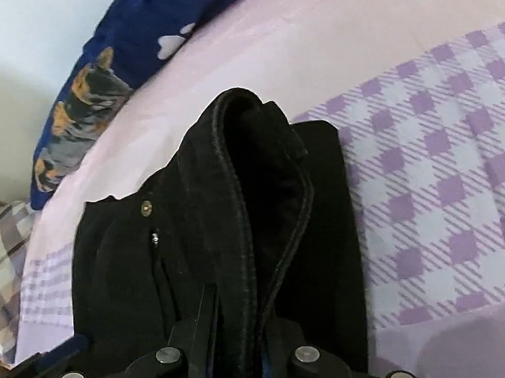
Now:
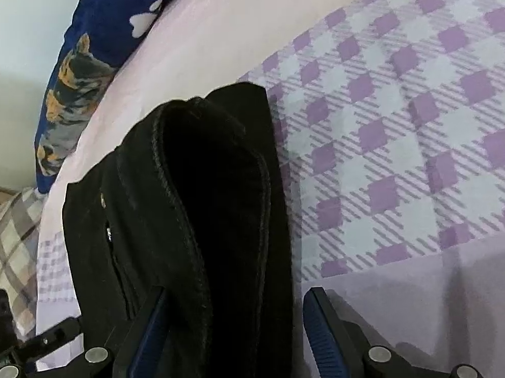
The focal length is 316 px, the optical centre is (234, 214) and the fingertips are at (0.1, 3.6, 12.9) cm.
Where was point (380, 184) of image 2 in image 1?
[460, 237]
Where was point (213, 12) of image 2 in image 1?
[255, 44]
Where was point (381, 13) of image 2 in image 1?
[454, 73]
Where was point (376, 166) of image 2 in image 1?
[456, 220]
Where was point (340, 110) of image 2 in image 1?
[417, 162]
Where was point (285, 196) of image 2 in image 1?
[359, 243]
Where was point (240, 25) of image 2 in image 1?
[292, 61]
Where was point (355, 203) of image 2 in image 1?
[436, 253]
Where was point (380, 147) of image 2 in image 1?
[459, 201]
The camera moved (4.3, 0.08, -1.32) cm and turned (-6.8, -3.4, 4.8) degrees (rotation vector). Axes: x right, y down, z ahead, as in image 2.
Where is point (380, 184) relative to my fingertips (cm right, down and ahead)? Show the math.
Match in image 1: (460, 237)
Lens distortion: too large to triangulate
Estimated depth ≈ 11.3 cm
Right of the camera ≈ 5.7 cm
Down from the camera ≈ -1.2 cm
From the fingertips = (right, down, depth) - fingertips = (5.7, -1.2, 11.3) - (0.1, 3.6, 12.9) = (5.6, -4.8, -1.6) cm
Would closing now pinch that exact spot? no
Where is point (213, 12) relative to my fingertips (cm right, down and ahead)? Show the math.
Match in image 1: (255, 44)
Lens distortion: too large to triangulate
Estimated depth ≈ 25.9 cm
Right of the camera ≈ -2.0 cm
Down from the camera ≈ -19.6 cm
From the fingertips = (right, down, depth) - fingertips = (-2.0, -19.6, 25.9) - (0.1, 3.6, 12.9) = (-2.1, -23.2, 13.0) cm
Would closing now pinch that exact spot? no
